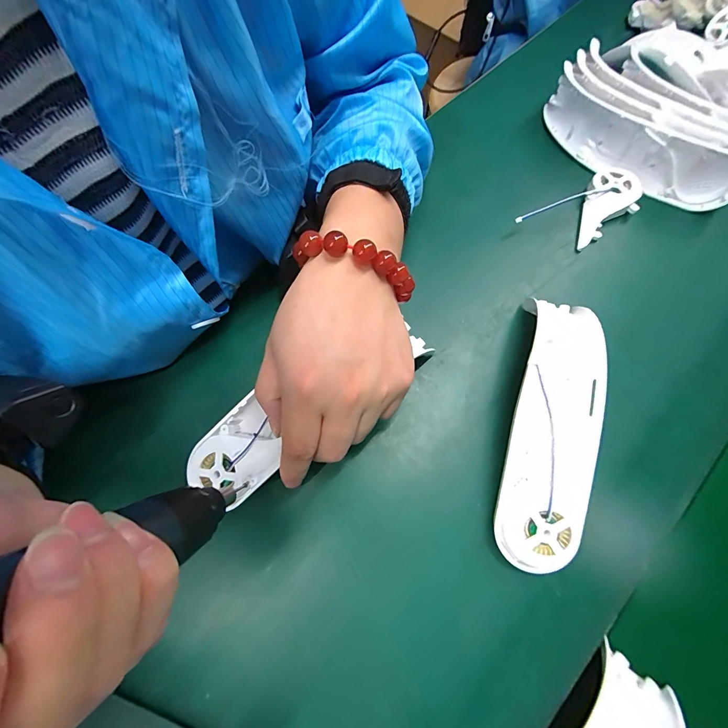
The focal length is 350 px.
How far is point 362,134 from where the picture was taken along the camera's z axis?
0.24 metres

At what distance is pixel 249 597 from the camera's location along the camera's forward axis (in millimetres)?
232

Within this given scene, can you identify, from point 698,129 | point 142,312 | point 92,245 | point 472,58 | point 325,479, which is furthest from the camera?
point 472,58

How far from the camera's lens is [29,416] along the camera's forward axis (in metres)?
0.19

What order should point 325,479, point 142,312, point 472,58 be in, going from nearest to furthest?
point 142,312 → point 325,479 → point 472,58

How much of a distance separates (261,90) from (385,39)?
0.12 metres

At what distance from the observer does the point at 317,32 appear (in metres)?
0.22

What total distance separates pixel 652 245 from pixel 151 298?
0.42m

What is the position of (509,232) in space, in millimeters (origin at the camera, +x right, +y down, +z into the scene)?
(139, -125, 336)

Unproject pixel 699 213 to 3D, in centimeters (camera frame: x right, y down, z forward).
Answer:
(32.0, -14.4, 33.6)

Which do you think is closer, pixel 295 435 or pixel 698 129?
pixel 295 435

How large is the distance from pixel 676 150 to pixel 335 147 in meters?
0.31

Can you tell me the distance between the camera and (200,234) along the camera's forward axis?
0.695 ft

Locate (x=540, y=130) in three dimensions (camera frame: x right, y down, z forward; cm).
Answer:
(19.0, -25.0, 37.8)

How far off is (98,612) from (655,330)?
1.343 ft

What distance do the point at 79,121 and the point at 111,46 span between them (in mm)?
44

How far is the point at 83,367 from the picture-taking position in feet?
0.78

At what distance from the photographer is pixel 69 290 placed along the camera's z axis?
19.3 cm

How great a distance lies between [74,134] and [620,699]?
0.42m

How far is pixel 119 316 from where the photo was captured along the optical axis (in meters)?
0.21

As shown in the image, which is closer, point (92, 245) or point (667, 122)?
point (92, 245)

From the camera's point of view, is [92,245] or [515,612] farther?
[515,612]

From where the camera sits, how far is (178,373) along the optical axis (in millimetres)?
286
